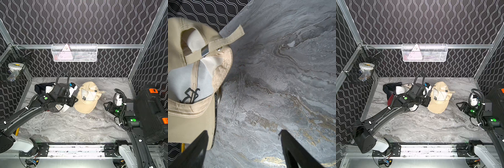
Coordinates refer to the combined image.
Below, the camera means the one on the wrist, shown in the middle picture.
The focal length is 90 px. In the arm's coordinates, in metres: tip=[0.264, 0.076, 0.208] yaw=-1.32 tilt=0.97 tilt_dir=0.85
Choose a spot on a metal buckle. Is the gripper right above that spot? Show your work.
Metal buckle: pixel (205, 52)
Going straight down, the gripper lands at: (294, 122)
Error right in the image ≈ -0.083 m
Error up in the image ≈ 0.117 m
Image right, in the arm's axes = (cos(yaw), sin(yaw)) = (cos(-1.32), sin(-1.32)) = (0.248, -0.969)
Image up, in the arm's axes = (-sin(yaw), cos(yaw)) = (0.969, 0.248)
Move = error right × image right + error up × image up = -0.083 × (0.248, -0.969) + 0.117 × (0.969, 0.248) = (0.093, 0.109) m
New position = tip + move = (0.264, 0.076) + (0.093, 0.109) = (0.357, 0.185) m
Distance to move = √(0.093² + 0.109²) = 0.143 m
Lined up (within 0.02 m)? 0.143 ≥ 0.02, so no
